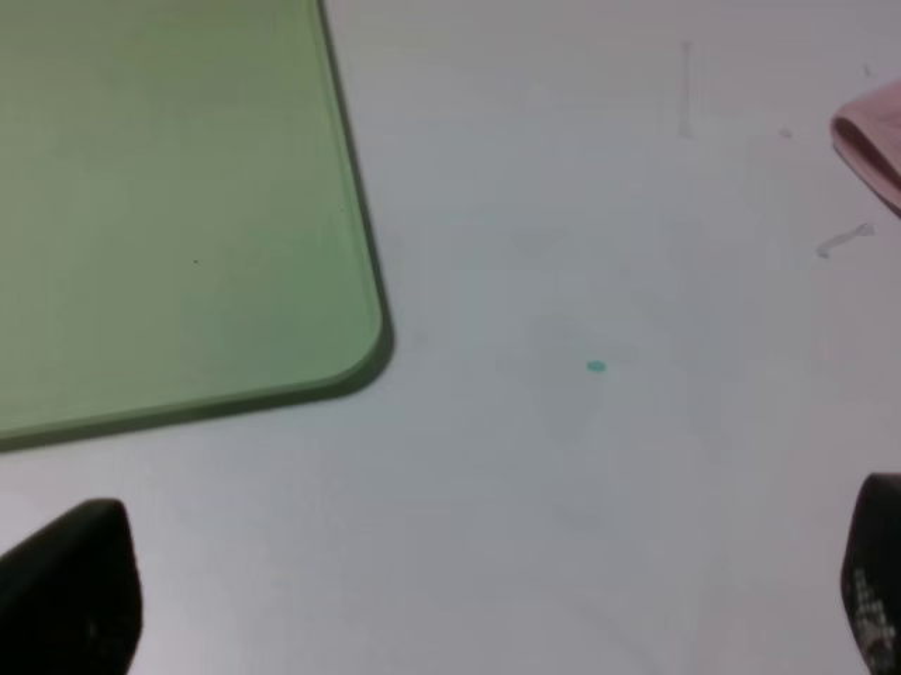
Q: What is the current distance between the fingertips and the light-green plastic tray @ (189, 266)? In centimeters, please. Answer in a sentence.
A: The light-green plastic tray is 34.1 cm away.
Q: how much sideways and how much vertical for the gripper to target the pink fluffy terry towel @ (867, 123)
In centimeters, please. Tell me briefly.
A: About 22.0 cm right and 0.2 cm up.
Q: In gripper-forward terms, how far away is the pink fluffy terry towel from the tips? In centimeters, please. Tell me briefly.
A: About 37.2 cm along the axis.
